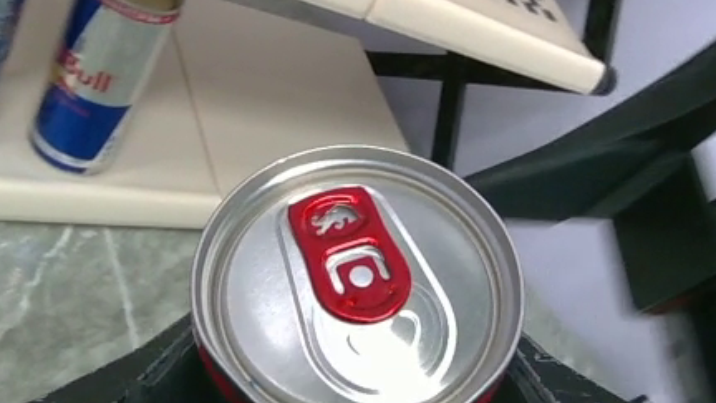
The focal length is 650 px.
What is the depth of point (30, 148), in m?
0.40
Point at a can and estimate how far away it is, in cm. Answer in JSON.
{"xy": [360, 292], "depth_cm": 9.9}
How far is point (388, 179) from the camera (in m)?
0.11
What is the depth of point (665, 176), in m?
0.22
